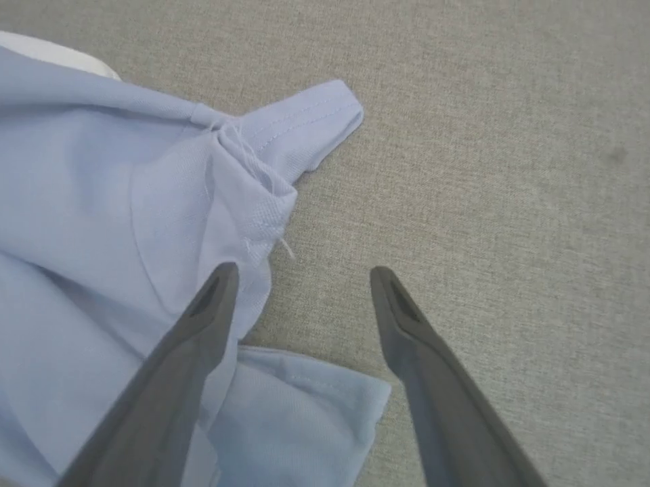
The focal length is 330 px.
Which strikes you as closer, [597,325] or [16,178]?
[16,178]

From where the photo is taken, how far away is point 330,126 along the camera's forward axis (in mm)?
165

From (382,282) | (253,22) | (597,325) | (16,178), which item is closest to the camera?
(382,282)

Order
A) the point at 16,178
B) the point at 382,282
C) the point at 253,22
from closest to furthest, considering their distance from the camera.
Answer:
the point at 382,282 < the point at 16,178 < the point at 253,22

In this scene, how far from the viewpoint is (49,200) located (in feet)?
0.446

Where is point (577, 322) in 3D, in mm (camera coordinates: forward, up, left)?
(159, -36, -113)

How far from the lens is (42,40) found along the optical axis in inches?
6.86

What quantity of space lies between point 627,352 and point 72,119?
0.278 meters

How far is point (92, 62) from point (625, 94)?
0.972ft

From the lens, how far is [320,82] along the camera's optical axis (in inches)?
7.03

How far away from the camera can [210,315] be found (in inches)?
3.30

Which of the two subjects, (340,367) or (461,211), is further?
(461,211)

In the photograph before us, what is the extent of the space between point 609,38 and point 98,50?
0.301 m

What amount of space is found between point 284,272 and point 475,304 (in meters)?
0.087

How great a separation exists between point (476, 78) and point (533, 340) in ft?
0.449

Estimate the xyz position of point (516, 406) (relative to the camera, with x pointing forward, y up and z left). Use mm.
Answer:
(149, -70, -81)

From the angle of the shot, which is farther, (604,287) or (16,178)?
(604,287)

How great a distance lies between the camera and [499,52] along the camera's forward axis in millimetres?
194

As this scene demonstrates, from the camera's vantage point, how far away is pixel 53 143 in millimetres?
139

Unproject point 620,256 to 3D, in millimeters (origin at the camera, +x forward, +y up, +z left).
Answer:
(168, -6, -139)

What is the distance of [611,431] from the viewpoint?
0.151 metres

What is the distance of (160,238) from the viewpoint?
142 mm

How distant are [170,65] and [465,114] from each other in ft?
0.528
